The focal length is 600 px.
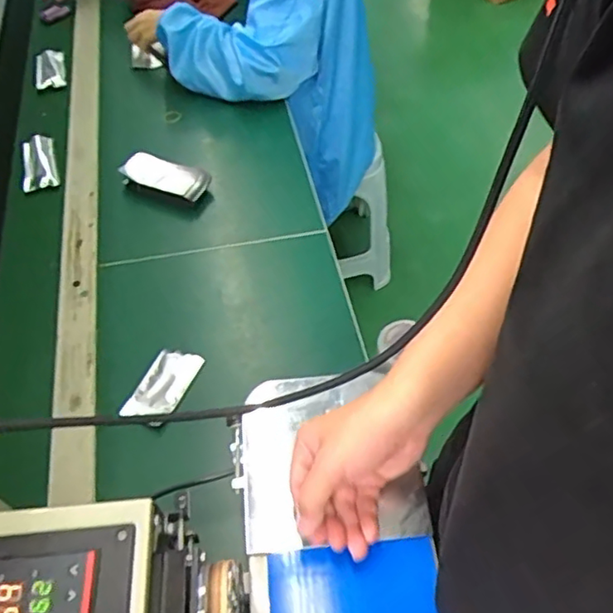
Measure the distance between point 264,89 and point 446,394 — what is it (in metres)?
0.79

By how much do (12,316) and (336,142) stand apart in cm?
75.0

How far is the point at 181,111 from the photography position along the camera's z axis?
1.05 m

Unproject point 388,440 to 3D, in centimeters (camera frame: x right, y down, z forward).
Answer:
(6.2, 10.1, 45.5)

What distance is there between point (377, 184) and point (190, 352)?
0.89 meters

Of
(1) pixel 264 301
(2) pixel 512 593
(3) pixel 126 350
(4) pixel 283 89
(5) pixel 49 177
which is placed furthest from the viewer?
(4) pixel 283 89

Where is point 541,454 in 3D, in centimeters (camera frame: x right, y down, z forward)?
(11.4, 7.2, 29.4)

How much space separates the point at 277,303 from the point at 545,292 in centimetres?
57.3

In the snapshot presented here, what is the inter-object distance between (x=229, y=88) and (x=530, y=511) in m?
0.95

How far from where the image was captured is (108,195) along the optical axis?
3.046ft

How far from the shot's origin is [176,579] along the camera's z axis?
0.42 metres

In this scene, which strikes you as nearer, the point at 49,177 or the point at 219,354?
the point at 219,354

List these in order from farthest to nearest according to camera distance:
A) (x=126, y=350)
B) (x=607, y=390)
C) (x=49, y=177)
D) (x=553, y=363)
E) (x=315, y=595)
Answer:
(x=49, y=177) > (x=126, y=350) > (x=315, y=595) > (x=553, y=363) > (x=607, y=390)

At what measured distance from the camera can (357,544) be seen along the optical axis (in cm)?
46.7

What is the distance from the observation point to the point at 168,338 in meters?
0.79

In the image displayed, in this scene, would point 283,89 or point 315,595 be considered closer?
point 315,595

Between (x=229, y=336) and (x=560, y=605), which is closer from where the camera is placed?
(x=560, y=605)

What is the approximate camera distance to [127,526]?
1.301 feet

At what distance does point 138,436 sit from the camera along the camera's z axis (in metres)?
0.71

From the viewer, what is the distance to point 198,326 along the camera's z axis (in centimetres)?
80.8

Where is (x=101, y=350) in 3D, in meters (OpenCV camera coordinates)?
(-0.251, 0.054, 0.741)

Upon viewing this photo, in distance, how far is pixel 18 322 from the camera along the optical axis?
1.02 meters

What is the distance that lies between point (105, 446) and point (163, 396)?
88 millimetres
